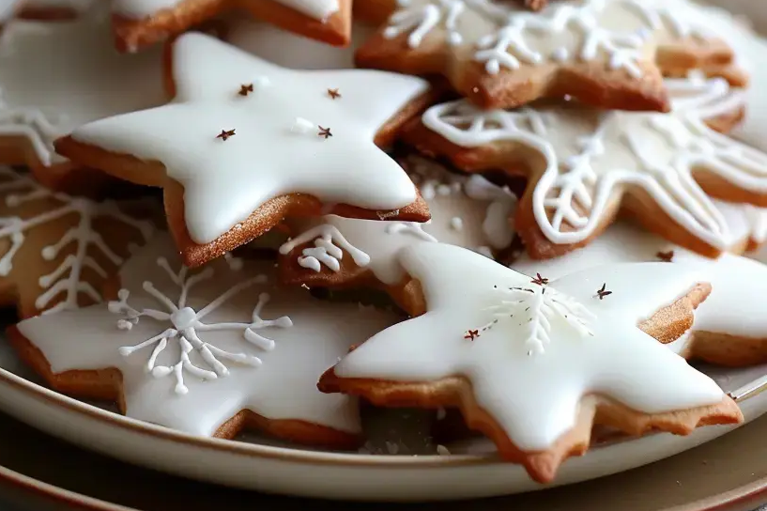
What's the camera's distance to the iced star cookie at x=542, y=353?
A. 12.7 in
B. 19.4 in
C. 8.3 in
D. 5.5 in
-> A.
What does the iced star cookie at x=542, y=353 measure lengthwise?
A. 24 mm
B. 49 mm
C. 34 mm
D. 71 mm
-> D.
